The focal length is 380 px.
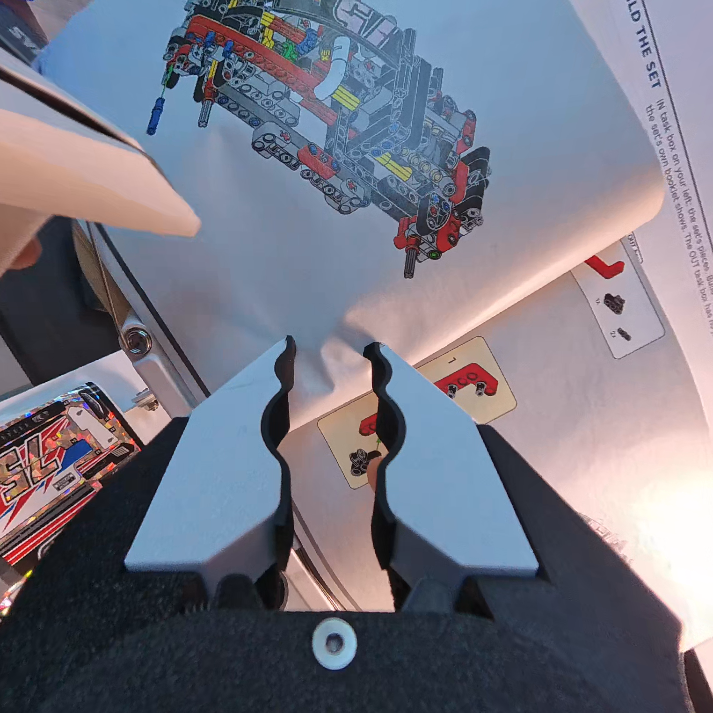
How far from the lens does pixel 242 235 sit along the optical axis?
146mm

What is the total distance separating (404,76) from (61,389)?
286 mm

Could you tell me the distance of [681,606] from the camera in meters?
0.215

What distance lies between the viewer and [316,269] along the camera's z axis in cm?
14.7

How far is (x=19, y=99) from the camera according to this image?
72mm

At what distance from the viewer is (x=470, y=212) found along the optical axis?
144mm

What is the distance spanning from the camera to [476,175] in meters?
0.143

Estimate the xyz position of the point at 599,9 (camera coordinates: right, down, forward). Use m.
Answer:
(0.094, -0.136, 0.164)

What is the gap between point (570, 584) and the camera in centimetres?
6.0

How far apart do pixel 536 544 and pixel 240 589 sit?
51 mm

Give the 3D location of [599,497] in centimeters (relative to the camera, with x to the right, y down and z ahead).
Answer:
(11.6, 6.9, 18.4)

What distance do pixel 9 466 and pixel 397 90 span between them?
0.950 ft

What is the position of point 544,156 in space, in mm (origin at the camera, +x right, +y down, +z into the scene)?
(65, -69, 142)

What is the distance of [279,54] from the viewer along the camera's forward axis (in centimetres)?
14.7

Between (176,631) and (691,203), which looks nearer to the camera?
(176,631)

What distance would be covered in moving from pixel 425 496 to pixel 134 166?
0.103 meters

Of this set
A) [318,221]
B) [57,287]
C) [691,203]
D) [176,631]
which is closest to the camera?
[176,631]

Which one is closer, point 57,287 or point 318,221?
point 318,221

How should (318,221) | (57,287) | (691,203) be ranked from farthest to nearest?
(57,287) > (691,203) > (318,221)

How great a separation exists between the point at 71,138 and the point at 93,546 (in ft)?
0.263

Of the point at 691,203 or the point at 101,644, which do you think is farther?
the point at 691,203

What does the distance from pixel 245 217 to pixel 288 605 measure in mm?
373

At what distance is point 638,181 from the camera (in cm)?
14.3
